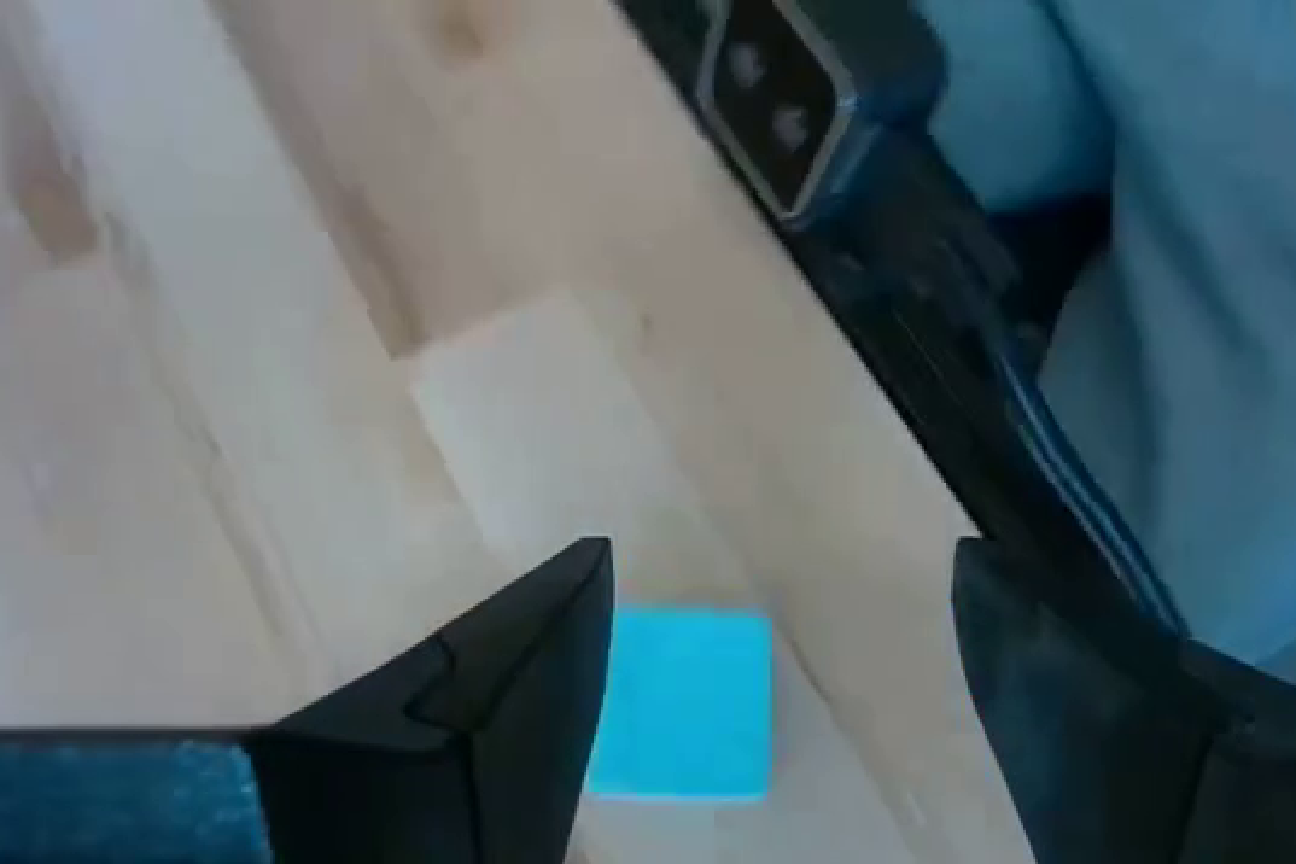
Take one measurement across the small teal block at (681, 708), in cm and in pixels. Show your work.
True size ≈ 3.0 cm
Endpoints: (679, 800), (685, 609)
Size in pixels = √((685 - 679)² + (800 - 609)²) = 191 px
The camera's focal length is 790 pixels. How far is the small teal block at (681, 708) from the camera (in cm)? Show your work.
Distance = focal length · true size / size in pixels = 790 · 3.0 / 191 = 12.4 cm
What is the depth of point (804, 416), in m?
0.18
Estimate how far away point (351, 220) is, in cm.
18.0
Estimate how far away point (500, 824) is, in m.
0.06
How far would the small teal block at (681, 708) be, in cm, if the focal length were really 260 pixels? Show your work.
Distance = focal length · true size / size in pixels = 260 · 3.0 / 191 = 4.1 cm
